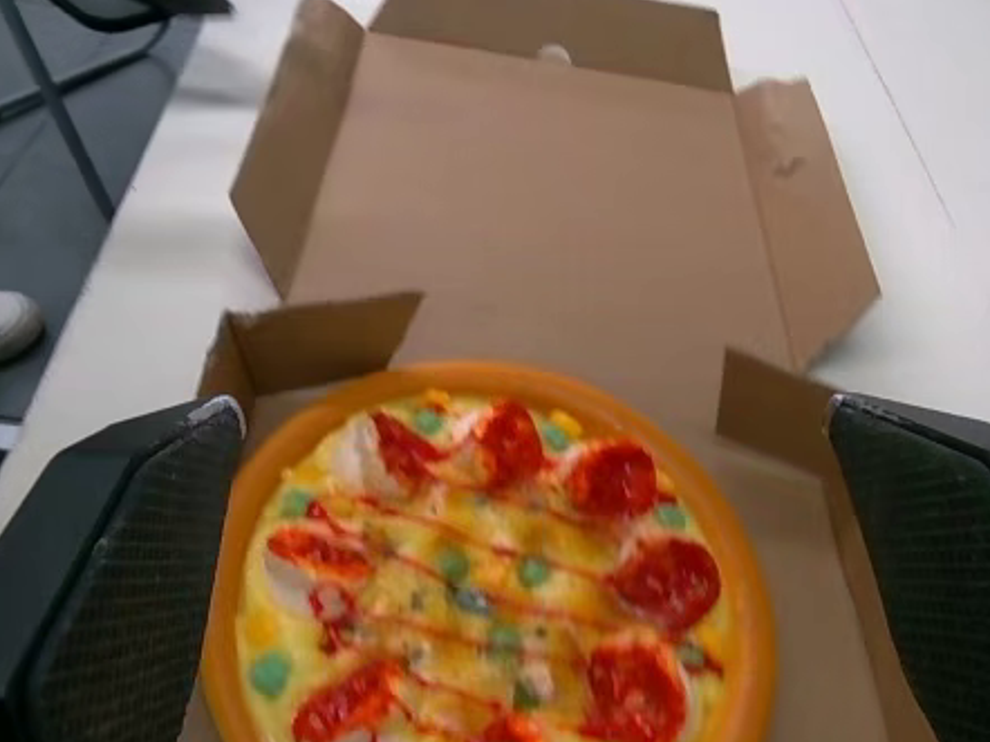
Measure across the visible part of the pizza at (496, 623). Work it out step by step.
Physical span: about 14.8 cm
Endpoints: (236, 641), (741, 607)
Span in the image = sqrt((741 - 236)^2 + (641 - 607)^2) = 506 px
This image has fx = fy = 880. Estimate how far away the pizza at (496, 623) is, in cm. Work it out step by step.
Depth = focal length * physical span / span in the image = 880 * 14.8 / 506 = 25.7 cm
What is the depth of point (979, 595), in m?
0.074
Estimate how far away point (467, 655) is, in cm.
24.2
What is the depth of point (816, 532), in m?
0.307
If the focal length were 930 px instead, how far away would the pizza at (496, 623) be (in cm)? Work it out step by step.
Depth = focal length * physical span / span in the image = 930 * 14.8 / 506 = 27.2 cm
